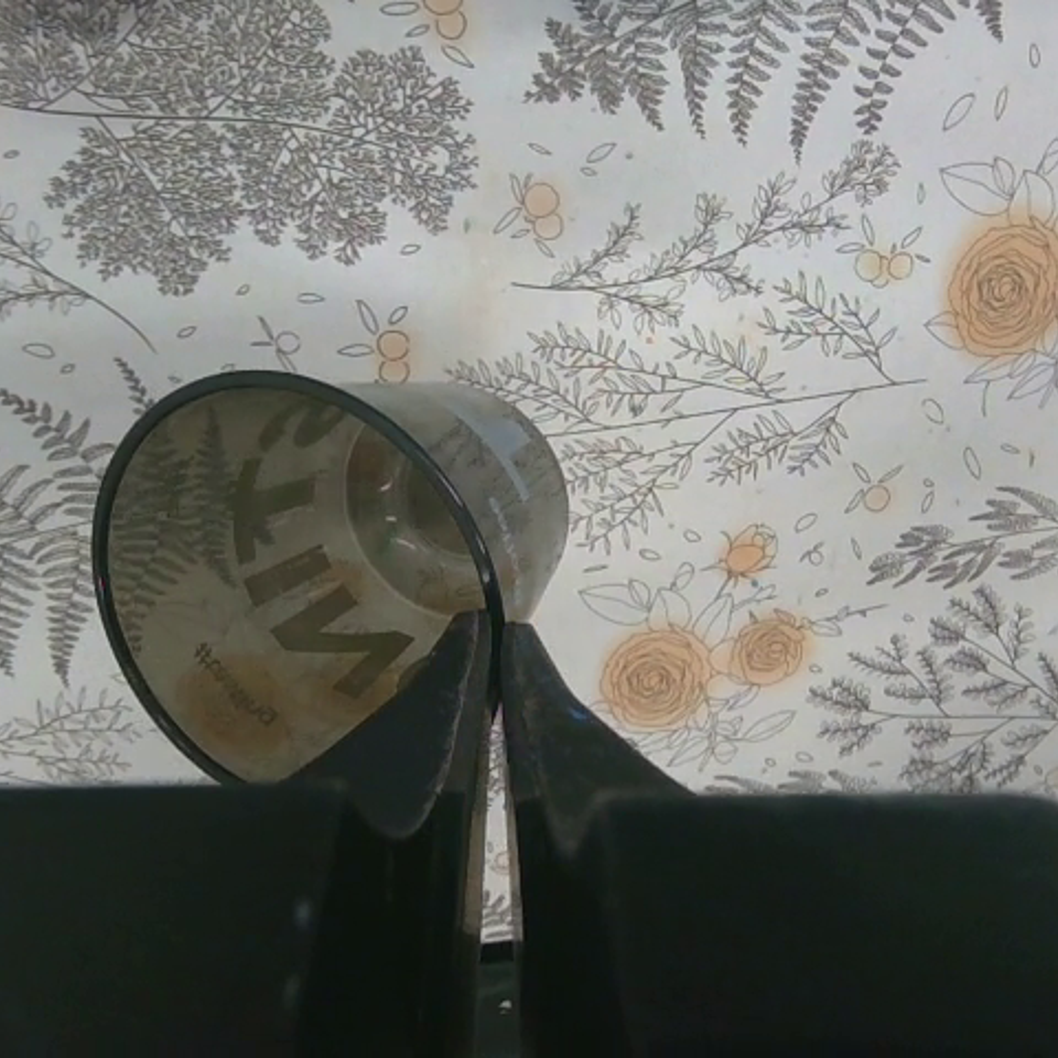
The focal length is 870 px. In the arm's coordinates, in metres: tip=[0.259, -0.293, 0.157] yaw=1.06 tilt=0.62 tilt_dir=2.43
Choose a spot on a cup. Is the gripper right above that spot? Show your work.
Cup: at (296, 530)
Where the gripper would land: (450, 514)
Gap right in the picture ≈ -0.040 m
Gap up in the picture ≈ 0.002 m
Picture right, in the arm's axes = (cos(yaw), sin(yaw)) = (cos(1.06), sin(1.06)) = (0.489, 0.872)
Picture up, in the arm's axes = (-sin(yaw), cos(yaw)) = (-0.872, 0.489)
Move = gap right * picture right + gap up * picture up = -0.040 * (0.489, 0.872) + 0.002 * (-0.872, 0.489) = (-0.021, -0.034) m
Target = tip + move = (0.259, -0.293) + (-0.021, -0.034) = (0.238, -0.327) m
Distance to move = sqrt((-0.021)^2 + (-0.034)^2) = 0.040 m
Lined up (within 0.02 m)? 0.040 >= 0.02, so no
